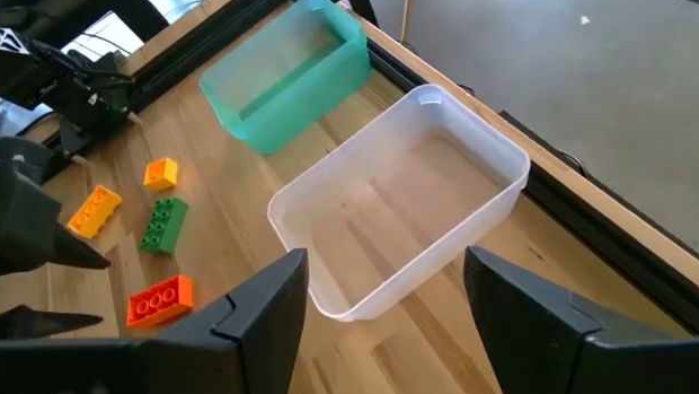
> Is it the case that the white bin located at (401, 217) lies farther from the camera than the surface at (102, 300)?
No
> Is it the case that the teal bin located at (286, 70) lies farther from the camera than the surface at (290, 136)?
Yes
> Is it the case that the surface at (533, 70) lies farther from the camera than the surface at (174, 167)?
Yes
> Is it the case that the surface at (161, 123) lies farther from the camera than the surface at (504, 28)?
No
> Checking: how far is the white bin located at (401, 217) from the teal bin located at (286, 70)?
283 millimetres
